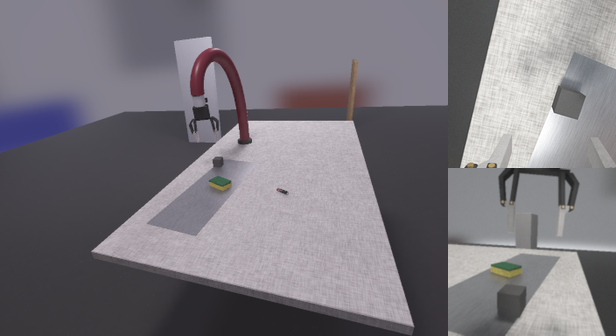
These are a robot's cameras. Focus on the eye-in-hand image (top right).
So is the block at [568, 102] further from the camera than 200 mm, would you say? Yep.
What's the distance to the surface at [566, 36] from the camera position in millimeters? 294 mm.
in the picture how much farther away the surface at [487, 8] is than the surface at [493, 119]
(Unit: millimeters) 565 mm.
